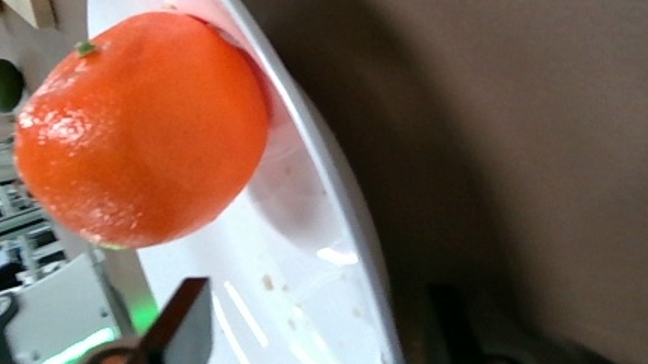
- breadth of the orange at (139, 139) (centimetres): 6.2
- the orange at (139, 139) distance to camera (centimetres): 14.9
